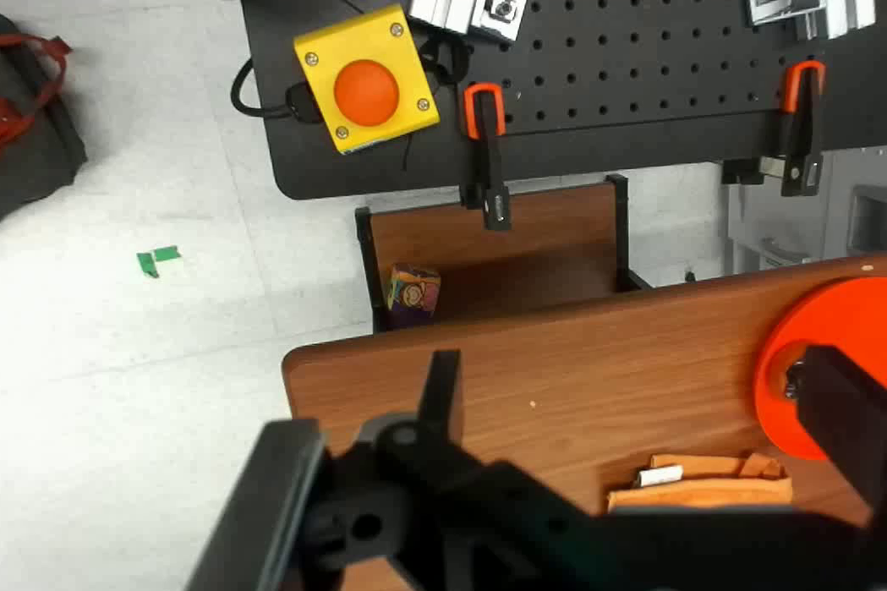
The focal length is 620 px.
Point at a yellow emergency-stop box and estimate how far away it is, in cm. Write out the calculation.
Position in the image: (367, 51)
Edges: (315, 98), (420, 62)
Apparent size = √((420 - 315)² + (98 - 62)²) = 111 px
Real size ≈ 7.2 cm
Distance from the camera = focal length × real size / apparent size = 620 × 7.2 / 111 = 40.2 cm
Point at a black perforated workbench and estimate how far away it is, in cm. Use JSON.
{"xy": [589, 148], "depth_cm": 50.3}
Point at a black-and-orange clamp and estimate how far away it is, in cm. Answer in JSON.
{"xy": [487, 153], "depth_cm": 46.4}
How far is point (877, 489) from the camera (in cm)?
12.9
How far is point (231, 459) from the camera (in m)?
1.310
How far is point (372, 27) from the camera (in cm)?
39.1
